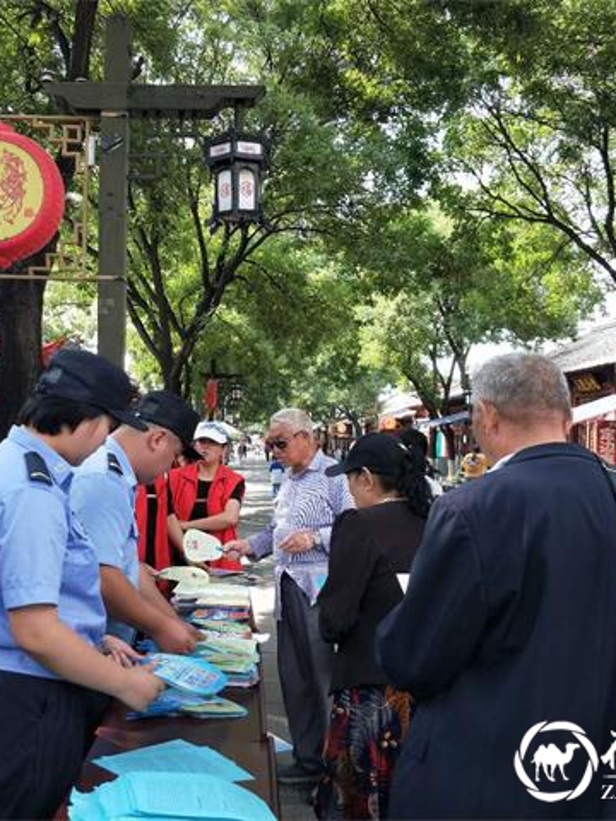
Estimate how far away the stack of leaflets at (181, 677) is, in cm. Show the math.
Opposite edges: (147, 665), (226, 679)
Real span: about 25.8 cm
Span in the image = sqrt((226 - 147)^2 + (679 - 665)^2) = 80 px
Focal length: about 840 px
Distance = focal length * real span / span in the image = 840 * 25.8 / 80 = 270.9 cm
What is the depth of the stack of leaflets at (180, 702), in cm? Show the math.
Opposite edges: (127, 712), (247, 712)
Real span: about 37.4 cm
Span in the image = 247 - 127 = 120 px
Distance = focal length * real span / span in the image = 840 * 37.4 / 120 = 261.8 cm
